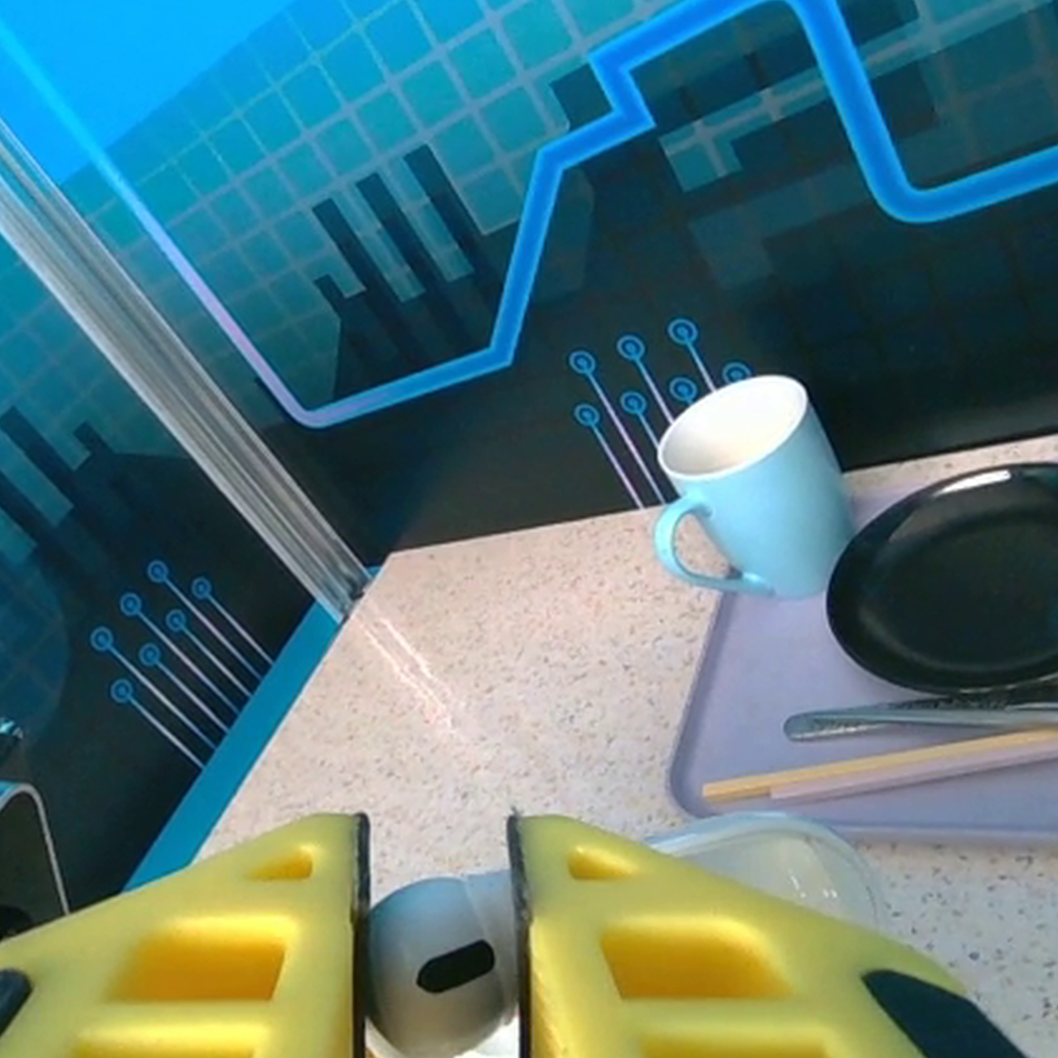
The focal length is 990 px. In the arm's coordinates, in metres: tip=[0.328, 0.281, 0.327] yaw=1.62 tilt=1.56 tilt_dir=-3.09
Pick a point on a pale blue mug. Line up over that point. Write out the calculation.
Pale blue mug: pixel (764, 482)
Spot straight below the gripper: (441, 870)
Offset right in the picture ≈ 0.062 m
Offset up in the picture ≈ 0.377 m
Picture right, in the arm's axes = (cos(yaw), sin(yaw)) = (cos(1.62), sin(1.62)) = (-0.049, 0.999)
Picture up, in the arm's axes = (-sin(yaw), cos(yaw)) = (-0.999, -0.049)
Move = offset right × picture right + offset up × picture up = 0.062 × (-0.049, 0.999) + 0.377 × (-0.999, -0.049) = (-0.380, 0.043) m
Target = tip + move = (0.328, 0.281) + (-0.380, 0.043) = (-0.052, 0.324) m
Length of the move = √((-0.380)² + 0.043²) = 0.382 m
Lined up before moving (within 0.02 m)? 0.382 ≥ 0.02, so no
